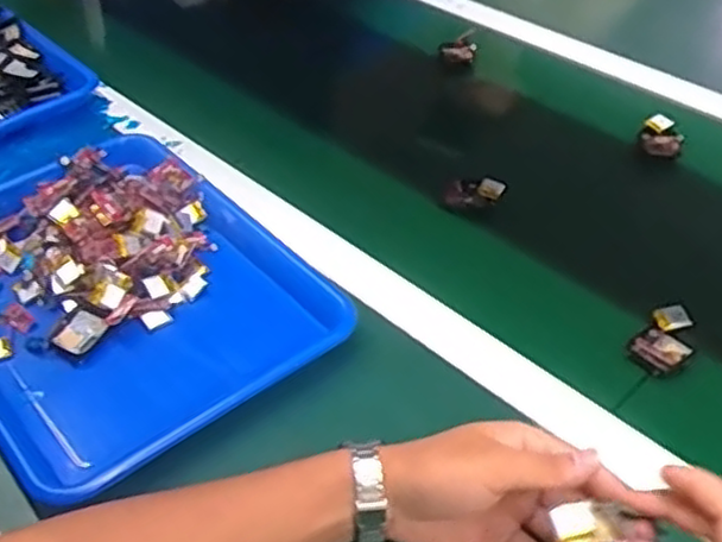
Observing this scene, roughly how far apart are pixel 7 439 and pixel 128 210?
0.19 metres

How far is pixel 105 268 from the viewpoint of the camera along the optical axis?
59.6 centimetres

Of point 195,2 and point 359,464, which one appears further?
point 195,2

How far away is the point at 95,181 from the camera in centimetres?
63.7

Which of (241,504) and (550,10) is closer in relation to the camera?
(241,504)

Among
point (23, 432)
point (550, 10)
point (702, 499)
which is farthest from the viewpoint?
point (550, 10)

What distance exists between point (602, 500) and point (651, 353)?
187mm

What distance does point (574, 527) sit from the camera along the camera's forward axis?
40.8 cm

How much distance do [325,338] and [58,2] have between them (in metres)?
0.85

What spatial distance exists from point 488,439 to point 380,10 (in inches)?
29.08

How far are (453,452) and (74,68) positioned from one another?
2.014ft

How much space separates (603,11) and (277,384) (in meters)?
0.88

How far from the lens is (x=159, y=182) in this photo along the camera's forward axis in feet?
2.25

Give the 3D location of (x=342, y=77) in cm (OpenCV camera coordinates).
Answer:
(-2.6, -27.2, 116.4)

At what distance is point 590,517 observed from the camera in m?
0.41

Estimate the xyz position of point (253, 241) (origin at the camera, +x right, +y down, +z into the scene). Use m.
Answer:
(-0.089, -0.024, 0.676)

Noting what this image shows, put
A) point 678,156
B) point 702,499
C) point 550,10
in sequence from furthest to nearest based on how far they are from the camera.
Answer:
point 550,10, point 678,156, point 702,499

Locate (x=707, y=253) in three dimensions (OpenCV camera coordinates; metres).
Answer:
(0.362, -0.018, 0.884)

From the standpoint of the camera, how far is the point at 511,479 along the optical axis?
435mm

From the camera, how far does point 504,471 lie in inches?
17.15

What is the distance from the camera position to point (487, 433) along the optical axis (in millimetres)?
448

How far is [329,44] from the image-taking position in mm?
1135

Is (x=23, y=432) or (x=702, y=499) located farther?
(x=23, y=432)
